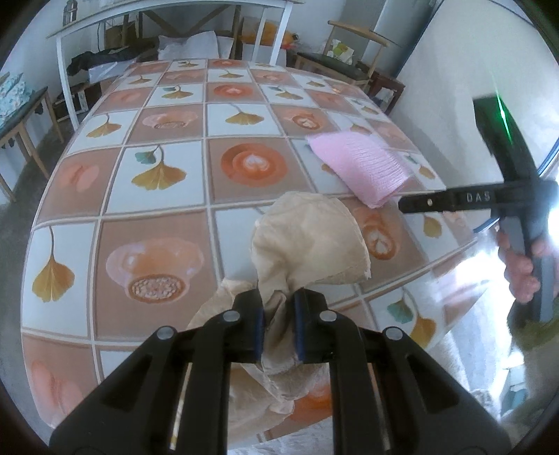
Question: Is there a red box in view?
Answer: No

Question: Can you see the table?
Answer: Yes

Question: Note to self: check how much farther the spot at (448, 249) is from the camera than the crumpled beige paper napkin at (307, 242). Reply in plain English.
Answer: Compared with the crumpled beige paper napkin at (307, 242), the spot at (448, 249) is farther from the lens by 4.6 inches.

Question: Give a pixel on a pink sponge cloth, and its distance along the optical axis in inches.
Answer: (363, 167), 9.2 inches

